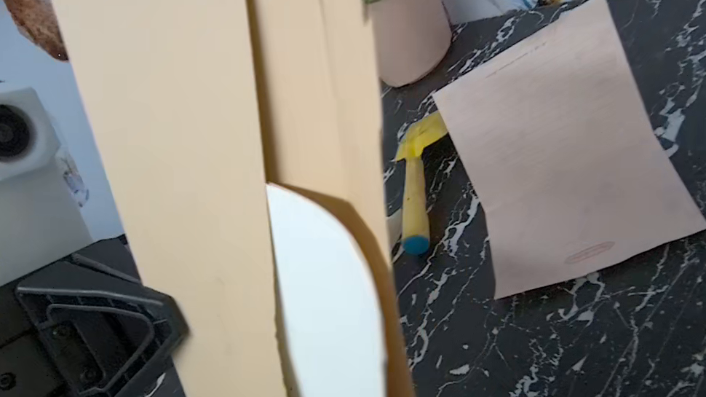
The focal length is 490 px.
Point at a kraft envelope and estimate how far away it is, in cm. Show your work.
Pixel: (578, 184)
Opposite edges: (506, 50), (604, 266)
Size in pixels = sqrt((604 - 506)^2 + (266 - 50)^2) = 237 px
Actual size ≈ 17.2 cm
Depth = focal length * actual size / size in pixels = 490 * 17.2 / 237 = 35.6 cm
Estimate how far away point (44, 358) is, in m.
0.209
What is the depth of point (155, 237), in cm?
16.7
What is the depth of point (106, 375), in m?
0.208
